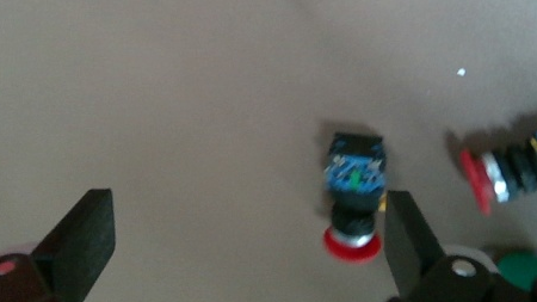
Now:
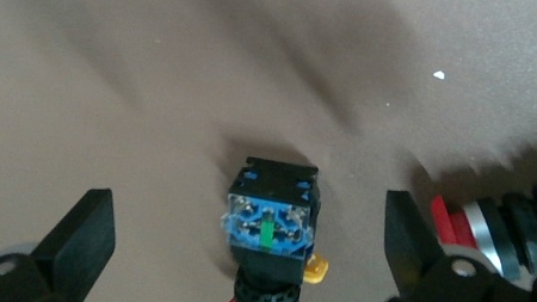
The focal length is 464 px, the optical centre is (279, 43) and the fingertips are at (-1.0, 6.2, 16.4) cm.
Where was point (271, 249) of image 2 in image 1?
[358, 189]
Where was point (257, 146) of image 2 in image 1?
[341, 124]
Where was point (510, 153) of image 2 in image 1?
[510, 119]
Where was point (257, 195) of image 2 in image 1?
[348, 154]
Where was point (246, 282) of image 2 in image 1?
[342, 211]
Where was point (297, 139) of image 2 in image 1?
[368, 118]
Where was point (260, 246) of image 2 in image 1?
[350, 188]
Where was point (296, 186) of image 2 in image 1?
[371, 149]
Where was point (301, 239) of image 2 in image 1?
[377, 181]
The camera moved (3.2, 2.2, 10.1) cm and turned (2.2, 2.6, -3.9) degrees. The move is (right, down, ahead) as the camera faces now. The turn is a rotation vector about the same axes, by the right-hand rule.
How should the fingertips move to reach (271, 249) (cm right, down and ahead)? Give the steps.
Same point in image 1: (358, 189)
Lens distortion: small
Corrected for the turn = (358, 189) rotated by (-2.2, -2.6, 3.9) degrees = (327, 212)
Disparity in x = 327 - 271 = 56 px
Pixels from centre = 327 - 279 = 48 px
Depth = (focal length * move right - pixels from centre * move ahead) / disparity = (464 * 3.2 - 48 * 10.1) / 56 = (1484.8 - 484.8) / 56 = 1000 / 56 = 17.9 cm
Right of the camera = (x - centre x) * depth / focal length = (271 - 279) * 17.9 / 464 = -0.3 cm
Down from the camera = (y - centre y) * depth / focal length = (249 - 43) * 17.9 / 464 = 7.9 cm
Offset = (right, down, depth) - fingertips = (-0.3, 7.9, 17.9) - (-1.0, 6.2, 16.4) = (0.7, 1.7, 1.5) cm
Would closing now pinch that exact spot? no
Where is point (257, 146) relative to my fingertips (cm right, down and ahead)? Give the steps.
Same point in image 1: (341, 124)
Lens distortion: small
Corrected for the turn = (341, 124) rotated by (-2.2, -2.6, 3.9) degrees = (314, 145)
Disparity in x = 314 - 257 = 57 px
Pixels from centre = 314 - 279 = 35 px
Depth = (focal length * move right - pixels from centre * move ahead) / disparity = (464 * 3.2 - 35 * 10.1) / 57 = (1484.8 - 353.5) / 57 = 1131.3 / 57 = 19.8 cm
Right of the camera = (x - centre x) * depth / focal length = (257 - 279) * 19.8 / 464 = -0.9 cm
Down from the camera = (y - centre y) * depth / focal length = (146 - 43) * 19.8 / 464 = 4.4 cm
Offset = (right, down, depth) - fingertips = (-0.9, 4.4, 19.8) - (-1.0, 6.2, 16.4) = (0.1, -1.8, 3.4) cm
Would closing now pinch that exact spot? no
